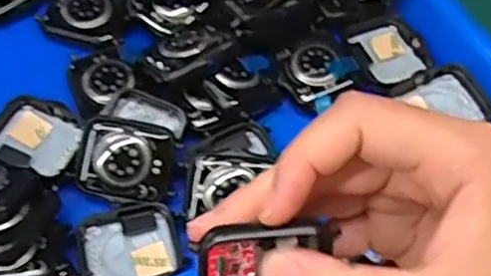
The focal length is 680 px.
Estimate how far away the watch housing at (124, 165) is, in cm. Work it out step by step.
Endpoints: (75, 160), (175, 160)
True size ~ 4.4 cm
Size in pixels = 175 - 75 = 100 px
Depth = focal length * true size / size in pixels = 680 * 4.4 / 100 = 29.9 cm
